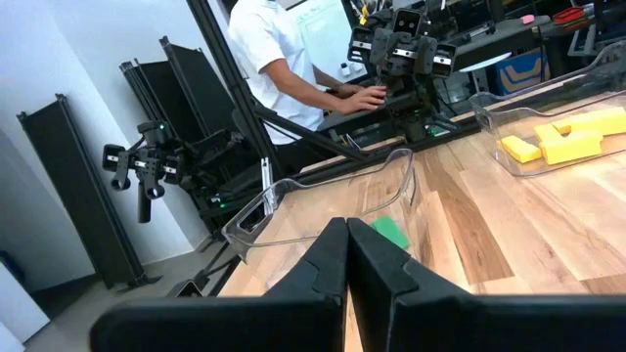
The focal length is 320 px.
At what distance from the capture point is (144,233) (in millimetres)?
3048

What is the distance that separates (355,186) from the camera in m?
0.70

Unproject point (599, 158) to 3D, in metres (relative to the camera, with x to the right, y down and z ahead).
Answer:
(0.381, -0.025, 0.429)

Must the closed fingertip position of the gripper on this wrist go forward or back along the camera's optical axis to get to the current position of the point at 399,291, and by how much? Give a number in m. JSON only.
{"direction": "back", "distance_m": 0.049}

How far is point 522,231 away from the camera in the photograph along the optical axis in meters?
0.36

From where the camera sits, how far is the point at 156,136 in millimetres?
818

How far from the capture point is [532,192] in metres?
0.42

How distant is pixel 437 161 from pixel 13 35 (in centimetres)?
324.9

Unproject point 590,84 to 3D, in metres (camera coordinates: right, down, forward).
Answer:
(0.552, -0.189, 0.642)

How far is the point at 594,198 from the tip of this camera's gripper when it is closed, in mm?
396

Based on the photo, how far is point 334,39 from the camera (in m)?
3.40

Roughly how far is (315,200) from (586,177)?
475mm

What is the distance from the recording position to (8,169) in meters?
2.87

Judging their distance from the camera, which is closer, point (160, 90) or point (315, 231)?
point (315, 231)

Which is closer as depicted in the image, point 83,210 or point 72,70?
point 72,70

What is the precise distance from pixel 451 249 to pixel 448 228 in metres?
0.05

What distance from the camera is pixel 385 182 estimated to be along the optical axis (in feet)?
2.13

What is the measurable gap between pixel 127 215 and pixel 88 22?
1.68 m

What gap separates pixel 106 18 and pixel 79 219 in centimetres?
174.3

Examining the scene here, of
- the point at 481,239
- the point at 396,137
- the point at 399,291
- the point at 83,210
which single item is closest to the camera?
the point at 399,291

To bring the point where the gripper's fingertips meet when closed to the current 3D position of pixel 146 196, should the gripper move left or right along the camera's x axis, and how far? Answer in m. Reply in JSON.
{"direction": "left", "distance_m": 0.443}

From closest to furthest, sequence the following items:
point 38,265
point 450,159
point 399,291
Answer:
point 399,291
point 450,159
point 38,265

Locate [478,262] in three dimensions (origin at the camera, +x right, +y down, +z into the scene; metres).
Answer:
(0.174, 0.093, 0.345)

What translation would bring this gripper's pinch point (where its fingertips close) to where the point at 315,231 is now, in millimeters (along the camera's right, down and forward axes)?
(-18, 79, 467)

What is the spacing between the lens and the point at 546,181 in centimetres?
43.0

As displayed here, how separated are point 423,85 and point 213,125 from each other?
2.35 meters

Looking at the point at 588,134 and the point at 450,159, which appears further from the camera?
the point at 450,159
